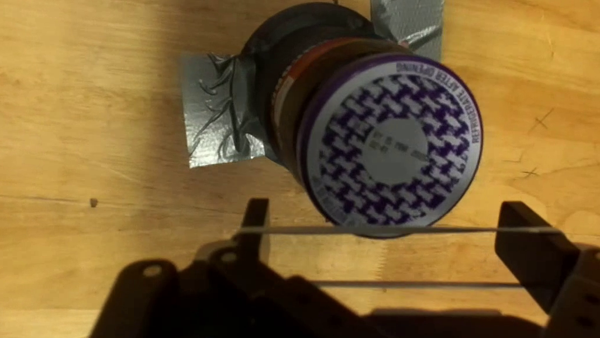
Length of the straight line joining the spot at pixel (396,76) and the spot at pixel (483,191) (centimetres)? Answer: 21.7
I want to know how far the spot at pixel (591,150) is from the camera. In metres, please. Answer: 0.324
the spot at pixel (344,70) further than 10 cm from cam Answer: Yes
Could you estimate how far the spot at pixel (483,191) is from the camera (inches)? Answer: 12.6
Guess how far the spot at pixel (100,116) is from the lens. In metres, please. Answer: 0.258
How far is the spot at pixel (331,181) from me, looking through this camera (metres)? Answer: 0.145
